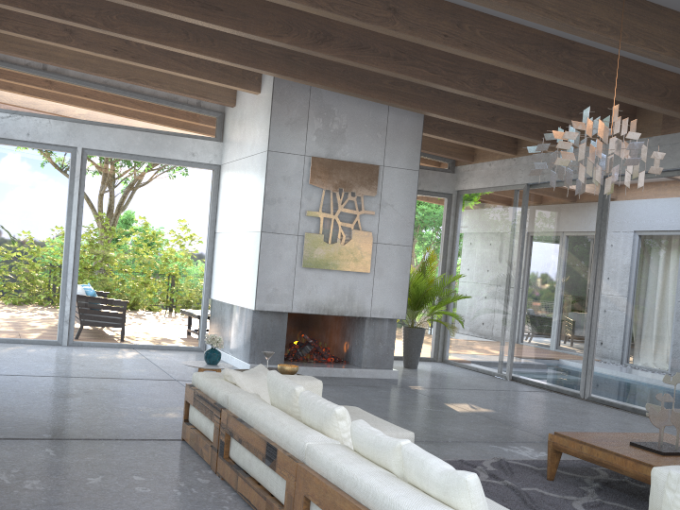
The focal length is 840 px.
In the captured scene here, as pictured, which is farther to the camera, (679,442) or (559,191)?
(559,191)

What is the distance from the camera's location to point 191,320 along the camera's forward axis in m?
11.9

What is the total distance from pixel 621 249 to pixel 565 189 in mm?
1382

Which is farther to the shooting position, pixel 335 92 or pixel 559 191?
pixel 559 191

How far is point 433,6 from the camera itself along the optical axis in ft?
24.6

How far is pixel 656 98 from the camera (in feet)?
27.9

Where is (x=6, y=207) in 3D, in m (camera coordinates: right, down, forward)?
(-4.39, -0.63, 10.84)

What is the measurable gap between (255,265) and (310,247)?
704 millimetres

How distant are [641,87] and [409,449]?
6.17 m

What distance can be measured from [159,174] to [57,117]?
1.54m

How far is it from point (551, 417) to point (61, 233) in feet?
22.0

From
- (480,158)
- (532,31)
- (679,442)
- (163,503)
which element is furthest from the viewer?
(480,158)

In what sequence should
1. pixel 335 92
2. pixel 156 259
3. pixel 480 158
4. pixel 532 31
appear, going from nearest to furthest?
pixel 532 31
pixel 335 92
pixel 156 259
pixel 480 158

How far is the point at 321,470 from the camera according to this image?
373 centimetres

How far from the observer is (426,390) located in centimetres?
994

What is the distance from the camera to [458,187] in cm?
1335

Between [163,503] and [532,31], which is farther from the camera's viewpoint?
[532,31]

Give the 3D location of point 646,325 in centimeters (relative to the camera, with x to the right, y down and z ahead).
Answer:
(345, 80, 964)

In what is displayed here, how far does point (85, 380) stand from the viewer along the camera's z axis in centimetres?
837

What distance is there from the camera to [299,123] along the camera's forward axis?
1017cm

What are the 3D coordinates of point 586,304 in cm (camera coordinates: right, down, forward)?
(305, 62, 1060)

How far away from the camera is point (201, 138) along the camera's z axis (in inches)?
466

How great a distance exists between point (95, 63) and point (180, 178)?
1.94 metres
